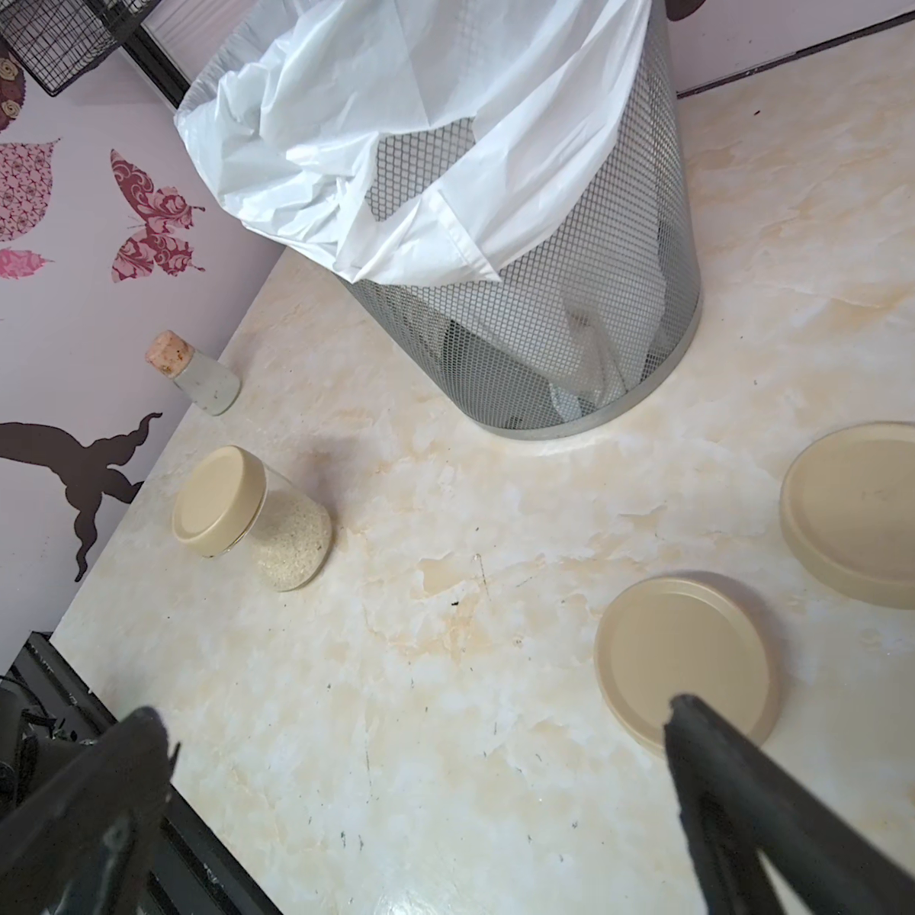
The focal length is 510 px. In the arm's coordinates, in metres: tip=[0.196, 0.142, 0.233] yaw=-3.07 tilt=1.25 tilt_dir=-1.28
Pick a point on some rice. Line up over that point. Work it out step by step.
Rice: at (293, 546)
Where the gripper would land: (680, 849)
Gap right in the image ≈ -0.236 m
Gap up in the image ≈ 0.195 m
Image right, in the arm's axes = (cos(yaw), sin(yaw)) = (cos(-3.07), sin(-3.07)) = (-0.997, -0.072)
Image up, in the arm's axes = (-sin(yaw), cos(yaw)) = (0.072, -0.997)
Move = gap right × image right + gap up × image up = -0.236 × (-0.997, -0.072) + 0.195 × (0.072, -0.997) = (0.249, -0.177) m
Goal = tip + move = (0.196, 0.142) + (0.249, -0.177) = (0.445, -0.035) m
Distance to move = √(0.249² + (-0.177)²) = 0.305 m
Lined up to begin with (within 0.02 m)? 0.305 ≥ 0.02, so no
